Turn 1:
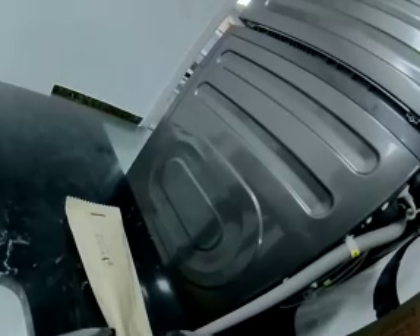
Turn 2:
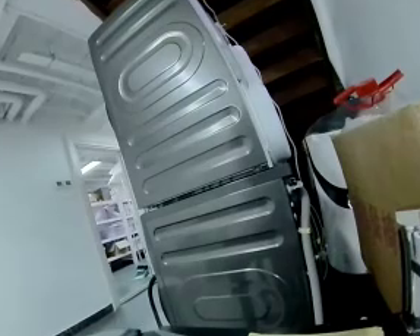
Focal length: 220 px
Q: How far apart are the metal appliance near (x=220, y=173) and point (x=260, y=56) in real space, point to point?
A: ~1579 mm
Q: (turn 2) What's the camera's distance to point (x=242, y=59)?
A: ~799 mm
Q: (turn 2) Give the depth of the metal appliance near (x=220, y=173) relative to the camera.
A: ~673 mm
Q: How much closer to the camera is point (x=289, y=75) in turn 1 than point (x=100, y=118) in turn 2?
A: 2302 mm
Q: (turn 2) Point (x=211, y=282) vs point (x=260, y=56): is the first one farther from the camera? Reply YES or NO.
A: NO
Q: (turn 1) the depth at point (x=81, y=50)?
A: ~1568 mm
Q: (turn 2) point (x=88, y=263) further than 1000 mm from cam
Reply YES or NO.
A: YES
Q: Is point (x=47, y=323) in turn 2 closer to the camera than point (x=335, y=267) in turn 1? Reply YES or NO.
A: NO
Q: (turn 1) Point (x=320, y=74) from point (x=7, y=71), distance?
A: ~2027 mm
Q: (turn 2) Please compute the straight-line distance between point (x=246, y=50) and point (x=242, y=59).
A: ~1203 mm
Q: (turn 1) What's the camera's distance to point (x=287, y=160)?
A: ~412 mm
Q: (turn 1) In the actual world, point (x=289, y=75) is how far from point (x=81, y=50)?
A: ~1792 mm
